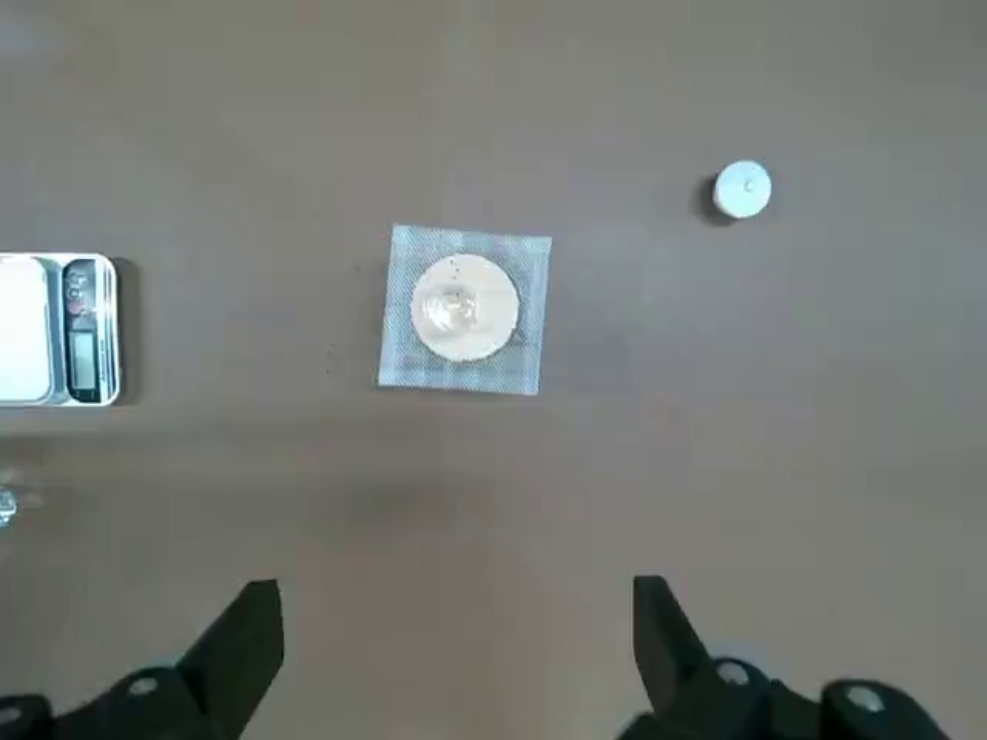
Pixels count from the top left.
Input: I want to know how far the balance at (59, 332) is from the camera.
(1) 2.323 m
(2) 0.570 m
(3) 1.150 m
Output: 2
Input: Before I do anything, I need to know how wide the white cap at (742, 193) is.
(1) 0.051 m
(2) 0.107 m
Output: 1
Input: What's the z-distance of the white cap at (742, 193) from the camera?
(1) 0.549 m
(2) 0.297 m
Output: 1
